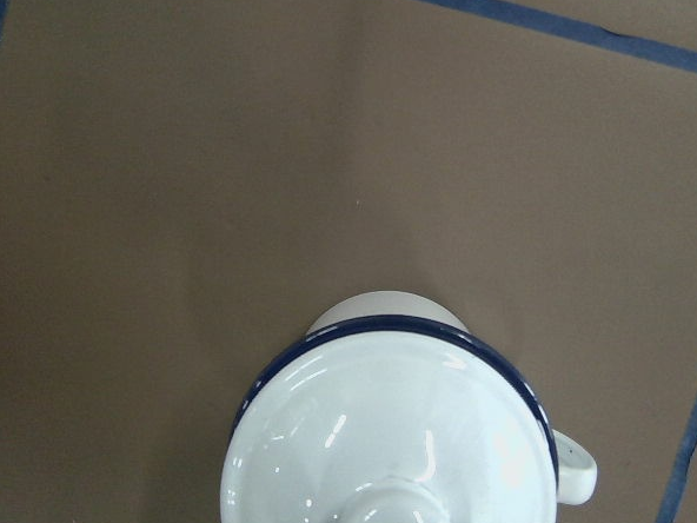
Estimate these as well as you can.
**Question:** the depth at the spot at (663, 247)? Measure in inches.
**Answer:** 10.6 in.

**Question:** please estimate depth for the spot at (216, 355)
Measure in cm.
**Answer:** 28.0 cm.

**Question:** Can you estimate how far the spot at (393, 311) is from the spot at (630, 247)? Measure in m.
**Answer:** 0.126 m.

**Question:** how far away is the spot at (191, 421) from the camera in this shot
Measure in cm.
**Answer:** 28.3 cm.

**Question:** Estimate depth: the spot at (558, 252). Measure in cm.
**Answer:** 27.1 cm.

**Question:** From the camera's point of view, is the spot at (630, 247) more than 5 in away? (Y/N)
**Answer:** Y.

